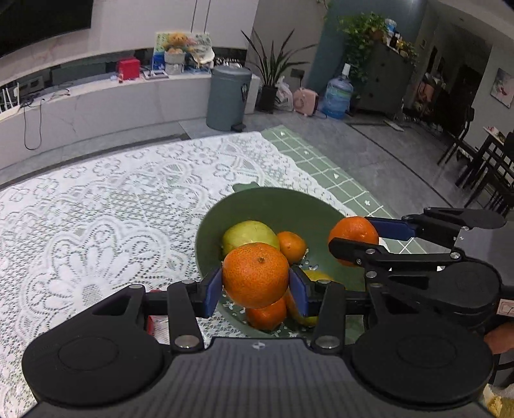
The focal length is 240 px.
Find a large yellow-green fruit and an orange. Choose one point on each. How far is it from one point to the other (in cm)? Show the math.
Large yellow-green fruit: at (249, 231), depth ≈ 27.1 cm
Orange: at (256, 270), depth ≈ 14.0 cm
Offset across the image ≈ 1.7 cm
Depth offset = 27.1 - 14.0 = 13.1 cm
Total distance = sqrt(offset across the image^2 + depth offset^2) = sqrt(1.7^2 + 13.1^2) = 13.2 cm
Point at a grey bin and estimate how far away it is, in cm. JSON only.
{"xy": [229, 83], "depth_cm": 125.9}
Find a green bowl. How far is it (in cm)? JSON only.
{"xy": [284, 209], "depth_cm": 31.7}
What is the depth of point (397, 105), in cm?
276.7
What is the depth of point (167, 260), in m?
0.289
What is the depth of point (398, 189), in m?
1.440
